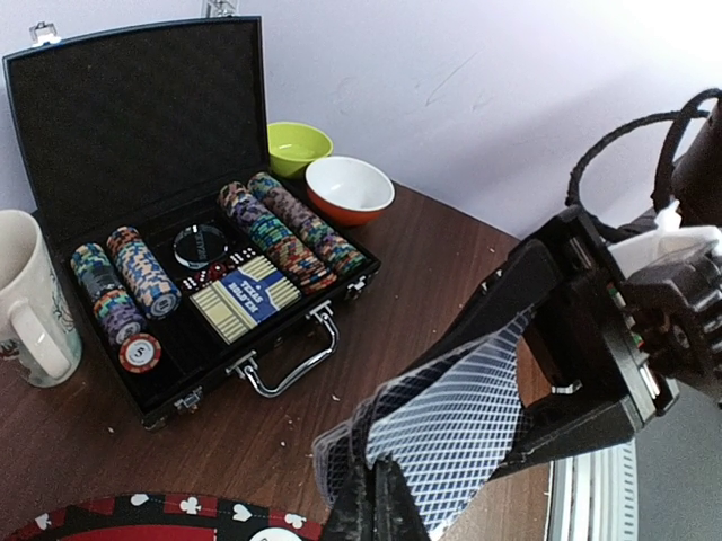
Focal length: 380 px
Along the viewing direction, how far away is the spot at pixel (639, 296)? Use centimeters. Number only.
9.3
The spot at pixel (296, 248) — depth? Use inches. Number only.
15.3
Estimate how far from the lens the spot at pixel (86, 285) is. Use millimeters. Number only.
287
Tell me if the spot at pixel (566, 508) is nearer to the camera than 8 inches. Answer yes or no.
No
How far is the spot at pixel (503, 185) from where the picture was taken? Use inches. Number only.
24.0
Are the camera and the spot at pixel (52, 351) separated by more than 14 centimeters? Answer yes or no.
Yes
